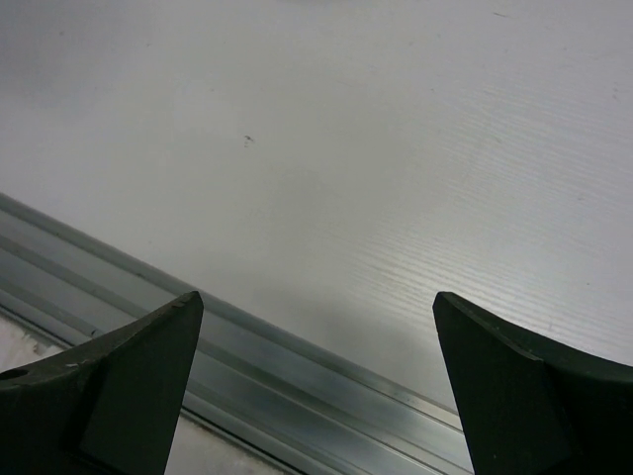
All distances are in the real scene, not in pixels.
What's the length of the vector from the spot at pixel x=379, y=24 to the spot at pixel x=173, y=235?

0.221 m.

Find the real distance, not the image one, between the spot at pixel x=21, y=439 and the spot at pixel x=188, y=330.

0.075 m.

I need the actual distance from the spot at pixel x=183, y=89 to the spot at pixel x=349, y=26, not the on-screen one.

0.139 m.

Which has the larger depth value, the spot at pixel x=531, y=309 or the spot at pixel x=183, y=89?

The spot at pixel x=183, y=89.

